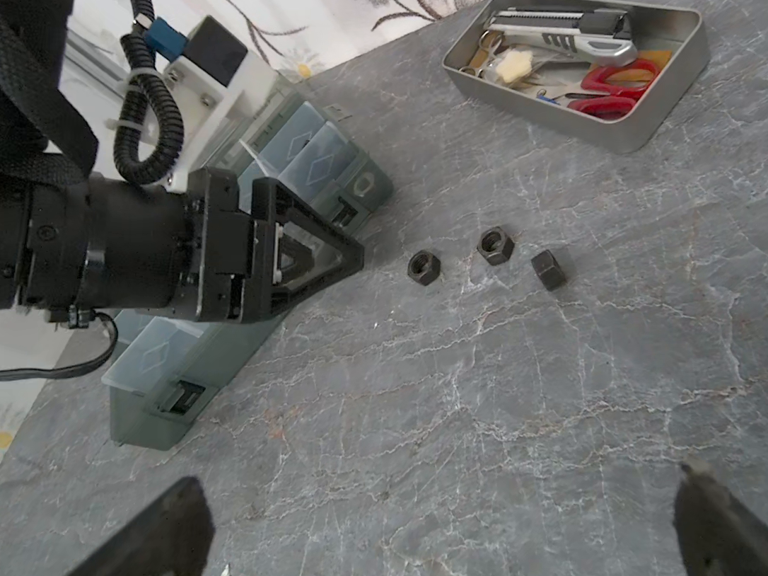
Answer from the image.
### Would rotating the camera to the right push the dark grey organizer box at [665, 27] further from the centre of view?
no

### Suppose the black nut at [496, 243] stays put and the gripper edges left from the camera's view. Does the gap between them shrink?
no

